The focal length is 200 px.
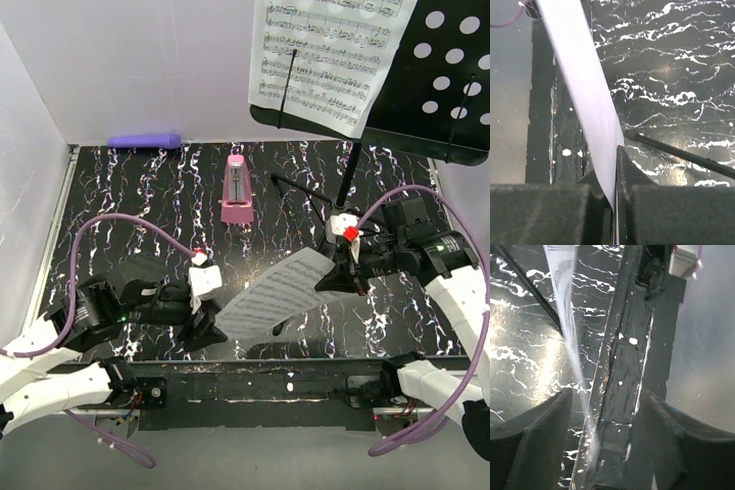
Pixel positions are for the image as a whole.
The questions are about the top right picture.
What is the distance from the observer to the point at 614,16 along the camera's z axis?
46.8 centimetres

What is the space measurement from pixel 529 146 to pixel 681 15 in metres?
0.434

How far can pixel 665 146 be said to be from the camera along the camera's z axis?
1.041ft

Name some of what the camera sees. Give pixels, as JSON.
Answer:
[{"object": "page", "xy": [583, 87]}]

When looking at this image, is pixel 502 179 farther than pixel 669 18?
No

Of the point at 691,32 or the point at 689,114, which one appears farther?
the point at 691,32

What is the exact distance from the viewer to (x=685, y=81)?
0.398 m

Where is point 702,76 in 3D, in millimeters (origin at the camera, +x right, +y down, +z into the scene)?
(181, -92, 395)

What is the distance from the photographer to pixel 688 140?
36.7 cm

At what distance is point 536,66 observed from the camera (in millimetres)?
468

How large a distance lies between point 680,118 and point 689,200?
369mm

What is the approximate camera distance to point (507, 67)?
1.581 feet

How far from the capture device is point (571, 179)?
1.278 ft

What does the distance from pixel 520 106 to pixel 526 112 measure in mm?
22

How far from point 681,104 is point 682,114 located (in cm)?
2.1

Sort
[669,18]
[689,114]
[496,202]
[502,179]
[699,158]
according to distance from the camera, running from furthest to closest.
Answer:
1. [669,18]
2. [502,179]
3. [689,114]
4. [699,158]
5. [496,202]

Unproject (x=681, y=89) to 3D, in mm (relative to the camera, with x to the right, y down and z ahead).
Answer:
(137, -66, 395)

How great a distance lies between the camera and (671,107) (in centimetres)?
38.9
